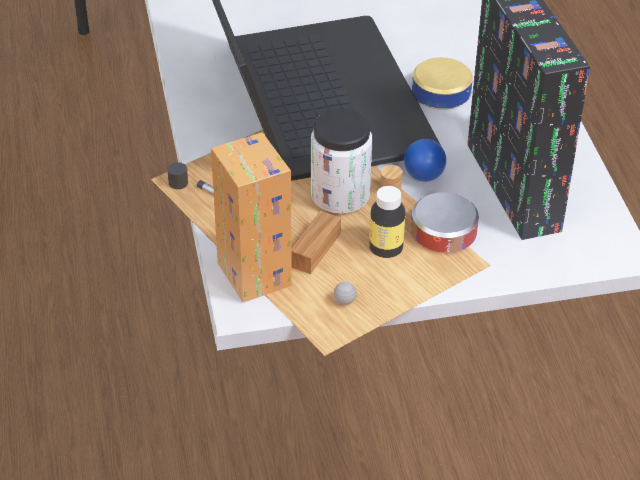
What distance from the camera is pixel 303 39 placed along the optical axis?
7.041ft

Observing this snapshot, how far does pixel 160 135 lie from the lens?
3437 mm

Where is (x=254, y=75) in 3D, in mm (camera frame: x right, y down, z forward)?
(-94, -236, 2083)

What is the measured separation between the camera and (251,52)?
2.123m

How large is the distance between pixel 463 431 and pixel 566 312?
0.398m

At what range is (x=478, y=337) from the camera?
2.972 metres

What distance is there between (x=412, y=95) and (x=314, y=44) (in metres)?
0.184

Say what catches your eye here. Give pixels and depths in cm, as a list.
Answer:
- jar [341, 161]: 181.9 cm
- ball [425, 160]: 189.7 cm

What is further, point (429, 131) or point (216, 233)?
point (429, 131)

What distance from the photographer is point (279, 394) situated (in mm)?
2857

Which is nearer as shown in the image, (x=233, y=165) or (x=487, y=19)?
(x=233, y=165)

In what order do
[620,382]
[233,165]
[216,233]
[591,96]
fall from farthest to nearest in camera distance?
[591,96]
[620,382]
[216,233]
[233,165]

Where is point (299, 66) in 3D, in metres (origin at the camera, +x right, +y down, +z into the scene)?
(-0.030, -0.251, 2.098)

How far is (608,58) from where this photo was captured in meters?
3.673

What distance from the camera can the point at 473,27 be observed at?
2.196m

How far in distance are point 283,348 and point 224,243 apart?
3.953 feet

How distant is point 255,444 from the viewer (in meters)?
2.766

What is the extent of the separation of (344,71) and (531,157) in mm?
420
